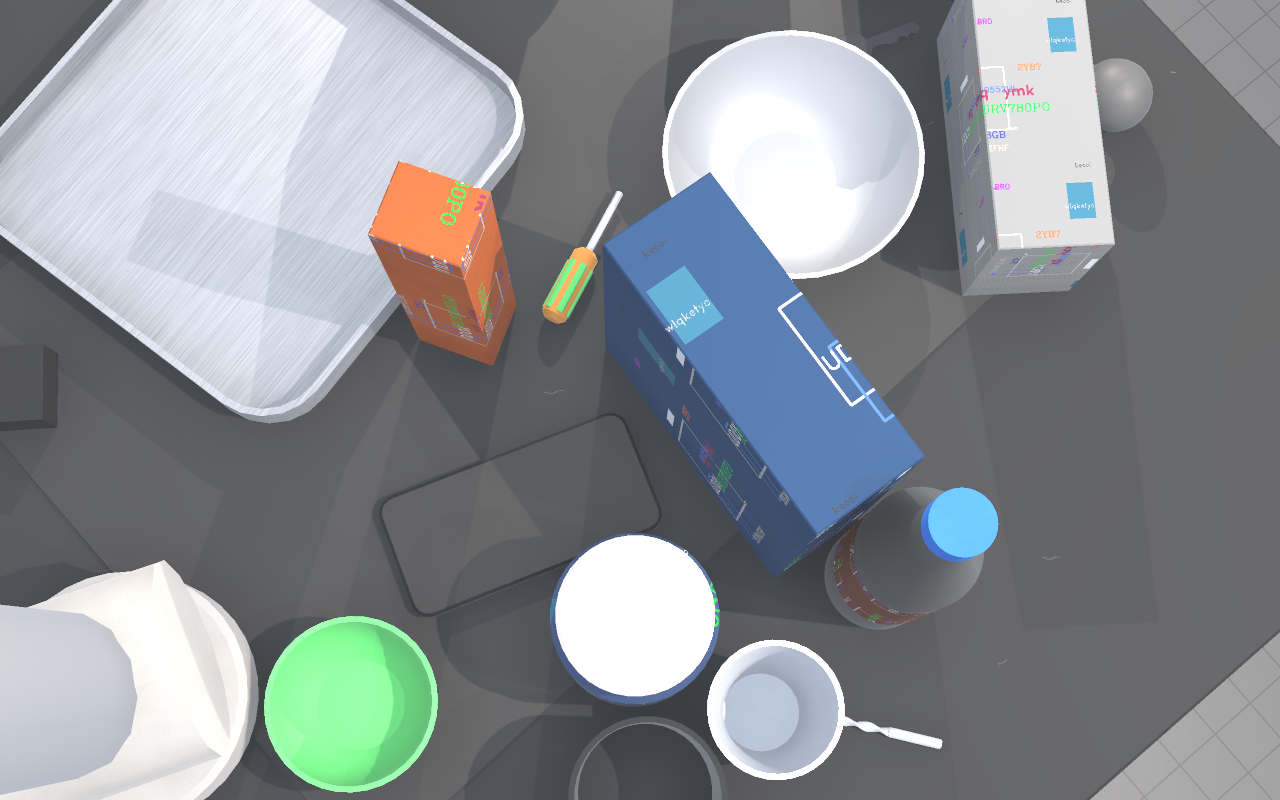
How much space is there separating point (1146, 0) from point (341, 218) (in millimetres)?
1028

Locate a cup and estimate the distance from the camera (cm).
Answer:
(776, 709), 88.7 cm

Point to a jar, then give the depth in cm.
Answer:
(634, 619), 80.0 cm

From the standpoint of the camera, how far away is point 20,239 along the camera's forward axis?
93.7 cm

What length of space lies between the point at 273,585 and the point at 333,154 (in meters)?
0.257

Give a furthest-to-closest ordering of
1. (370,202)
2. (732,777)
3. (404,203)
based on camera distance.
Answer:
(370,202)
(732,777)
(404,203)

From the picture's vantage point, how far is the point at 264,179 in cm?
94.7

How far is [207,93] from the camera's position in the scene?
0.957 meters

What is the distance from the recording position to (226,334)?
0.927m

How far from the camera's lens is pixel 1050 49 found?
0.875 m

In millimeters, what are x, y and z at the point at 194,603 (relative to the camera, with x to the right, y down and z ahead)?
(-236, 108, 846)

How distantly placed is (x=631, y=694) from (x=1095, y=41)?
497mm

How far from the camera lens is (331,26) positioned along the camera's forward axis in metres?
0.967

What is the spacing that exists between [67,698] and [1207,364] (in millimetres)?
649

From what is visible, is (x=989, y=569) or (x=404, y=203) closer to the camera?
(x=404, y=203)

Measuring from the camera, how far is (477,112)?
0.957 meters

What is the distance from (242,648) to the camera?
2.849 feet

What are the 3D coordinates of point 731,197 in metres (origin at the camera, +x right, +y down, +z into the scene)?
(0.054, -0.120, 0.947)

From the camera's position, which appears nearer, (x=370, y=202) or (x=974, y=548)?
(x=974, y=548)
